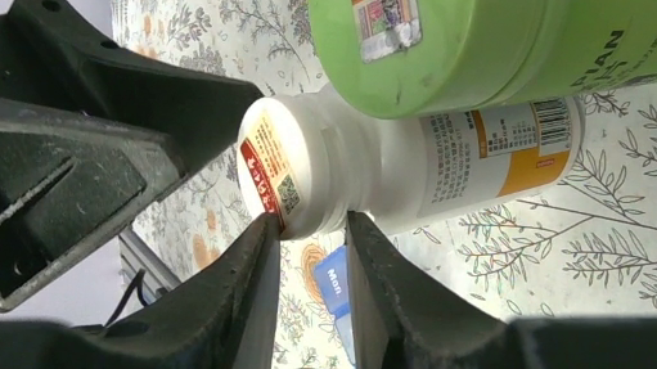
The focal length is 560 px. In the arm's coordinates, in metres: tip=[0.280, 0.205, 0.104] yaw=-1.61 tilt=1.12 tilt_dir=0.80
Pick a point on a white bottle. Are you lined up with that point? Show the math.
White bottle: at (414, 171)
Spot straight below the gripper: (313, 221)
Error right in the image ≈ 0.012 m
Error up in the image ≈ 0.013 m
Image right, in the arm's axes = (cos(yaw), sin(yaw)) = (cos(-1.61), sin(-1.61)) = (-0.039, -0.999)
Image up, in the arm's axes = (-sin(yaw), cos(yaw)) = (0.999, -0.039)
Move = error right * image right + error up * image up = 0.012 * (-0.039, -0.999) + 0.013 * (0.999, -0.039) = (0.013, -0.012) m
Target = tip + move = (0.280, 0.205) + (0.013, -0.012) = (0.293, 0.193) m
Distance to move = sqrt(0.013^2 + (-0.012)^2) = 0.018 m
Lined up (within 0.02 m)? 0.018 < 0.02, so yes
